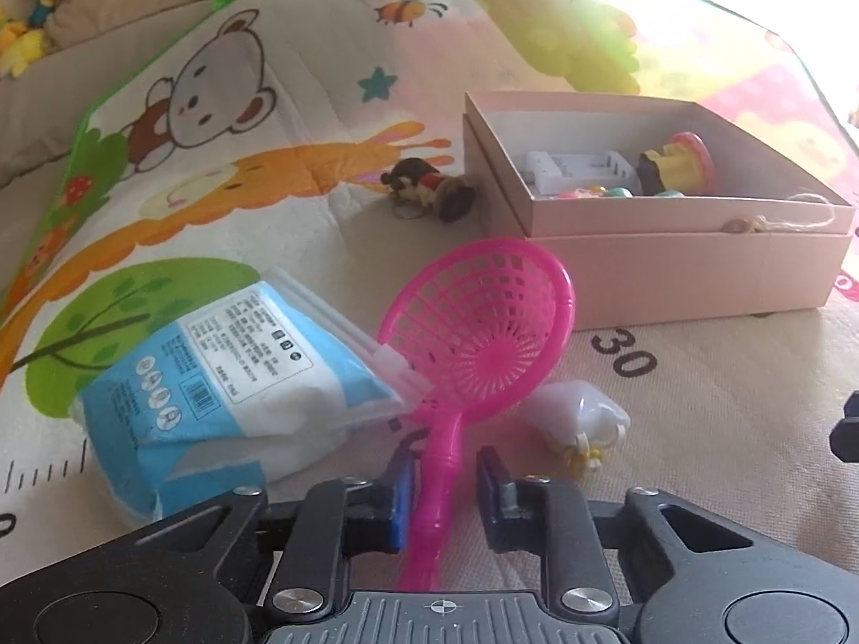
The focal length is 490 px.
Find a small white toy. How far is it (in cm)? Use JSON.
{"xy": [579, 422], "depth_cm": 14.4}
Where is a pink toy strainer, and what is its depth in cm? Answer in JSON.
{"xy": [485, 319], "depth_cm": 16.4}
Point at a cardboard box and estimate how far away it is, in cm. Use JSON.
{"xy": [642, 260], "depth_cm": 20.2}
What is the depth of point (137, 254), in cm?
30.5
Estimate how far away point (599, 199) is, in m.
0.185
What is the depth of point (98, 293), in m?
0.276
